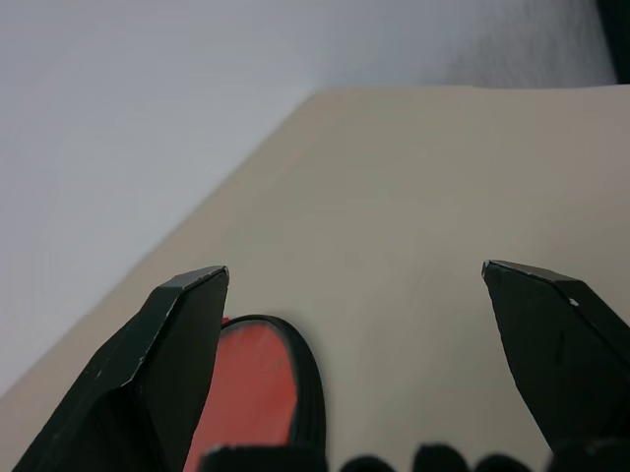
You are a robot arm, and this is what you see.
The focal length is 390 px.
Which of the point at (x=321, y=187) and the point at (x=171, y=305) is at the front, depth-wise? Tell me briefly. The point at (x=171, y=305), it seems.
Distance between the point at (x=153, y=252) and the point at (x=194, y=393) please
Answer in a sentence. The distance is about 618 millimeters.
Camera distance of the point at (x=574, y=304)? Tell me briefly. Roughly 70 millimeters.
